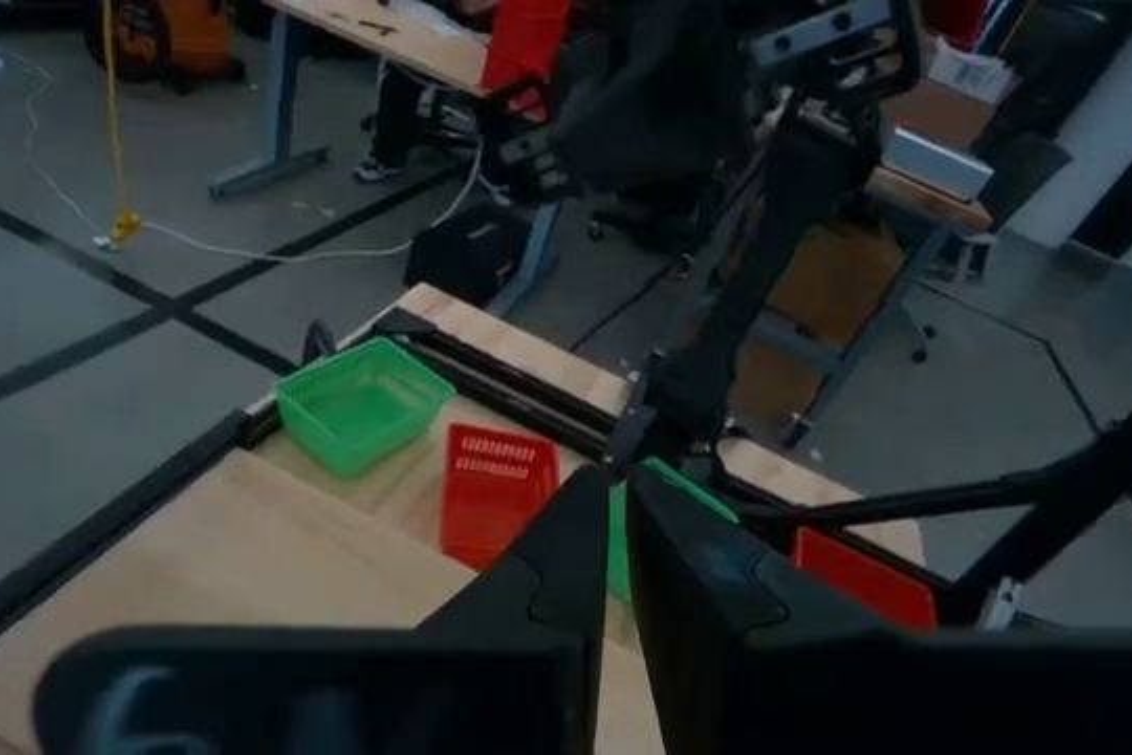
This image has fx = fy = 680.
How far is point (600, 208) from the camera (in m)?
3.62
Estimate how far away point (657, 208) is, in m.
3.54
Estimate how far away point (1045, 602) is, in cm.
236.4
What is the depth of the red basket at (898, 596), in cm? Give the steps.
Actual size ≈ 16.0 cm
Edge pixels: (796, 545), (935, 618)
Size in pixels = √((935 - 796)² + (618 - 545)²) = 157 px
Depth = focal length · actual size / size in pixels = 680 · 16.0 / 157 = 69.3 cm
